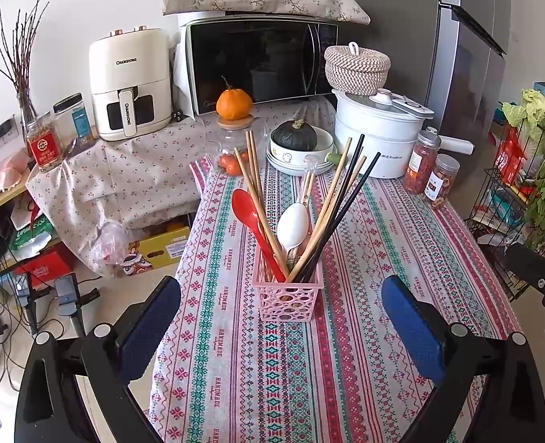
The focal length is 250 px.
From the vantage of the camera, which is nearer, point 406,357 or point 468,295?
point 406,357

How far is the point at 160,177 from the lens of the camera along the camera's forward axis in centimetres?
63.6

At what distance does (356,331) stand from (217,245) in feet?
0.871

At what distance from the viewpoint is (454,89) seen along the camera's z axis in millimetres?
515

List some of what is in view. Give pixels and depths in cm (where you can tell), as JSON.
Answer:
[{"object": "green squash", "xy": [294, 140], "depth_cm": 52.4}, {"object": "microwave", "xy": [259, 64], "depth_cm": 56.2}, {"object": "white electric pot", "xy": [379, 132], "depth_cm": 47.0}, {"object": "red spoon", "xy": [249, 208], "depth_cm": 28.4}, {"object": "white spoon", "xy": [292, 224], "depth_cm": 28.5}, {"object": "glass jar", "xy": [228, 138]}]

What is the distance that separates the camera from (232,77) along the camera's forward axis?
1.817 feet

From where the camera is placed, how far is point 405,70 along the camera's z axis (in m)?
0.603

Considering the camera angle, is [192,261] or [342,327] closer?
[342,327]

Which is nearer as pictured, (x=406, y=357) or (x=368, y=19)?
(x=406, y=357)

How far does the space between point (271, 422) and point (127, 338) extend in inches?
9.82

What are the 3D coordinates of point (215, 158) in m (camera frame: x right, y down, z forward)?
(-0.134, -0.147, 0.558)

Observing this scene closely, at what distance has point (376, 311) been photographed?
1.067 ft

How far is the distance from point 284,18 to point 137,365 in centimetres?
73.3

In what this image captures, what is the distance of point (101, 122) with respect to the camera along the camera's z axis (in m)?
0.509

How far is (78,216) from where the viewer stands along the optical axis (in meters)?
0.562

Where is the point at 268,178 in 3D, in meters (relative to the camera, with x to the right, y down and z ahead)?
(-0.010, -0.099, 0.568)

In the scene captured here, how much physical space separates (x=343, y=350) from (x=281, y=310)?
0.101 metres

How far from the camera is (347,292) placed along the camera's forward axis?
354mm
